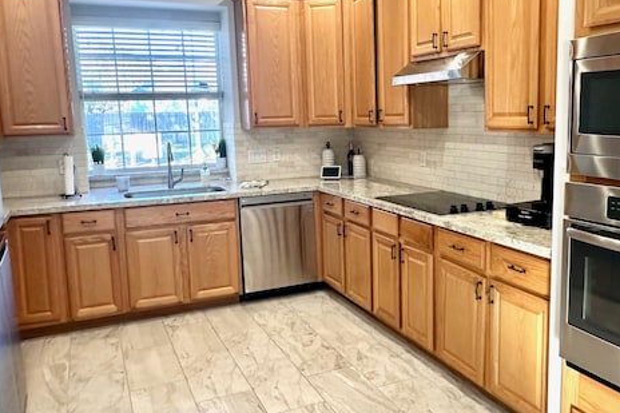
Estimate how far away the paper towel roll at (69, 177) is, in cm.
388.5
